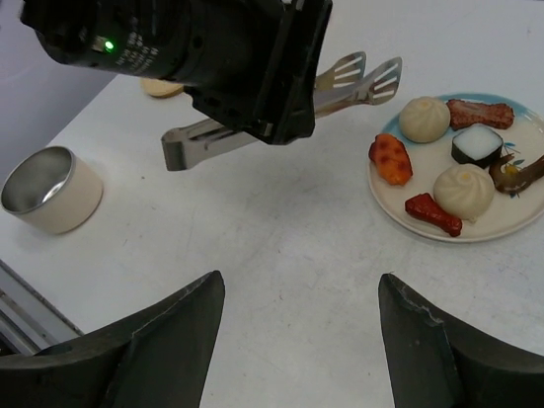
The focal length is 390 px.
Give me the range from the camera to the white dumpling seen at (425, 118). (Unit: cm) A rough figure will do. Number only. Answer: 44
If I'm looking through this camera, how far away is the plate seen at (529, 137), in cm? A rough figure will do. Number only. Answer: 44
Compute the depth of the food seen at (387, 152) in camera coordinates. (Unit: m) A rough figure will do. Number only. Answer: 0.44
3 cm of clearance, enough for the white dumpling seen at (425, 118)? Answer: no
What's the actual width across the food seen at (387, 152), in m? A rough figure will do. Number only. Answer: 0.04
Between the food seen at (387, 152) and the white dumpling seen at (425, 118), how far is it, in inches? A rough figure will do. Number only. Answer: 2
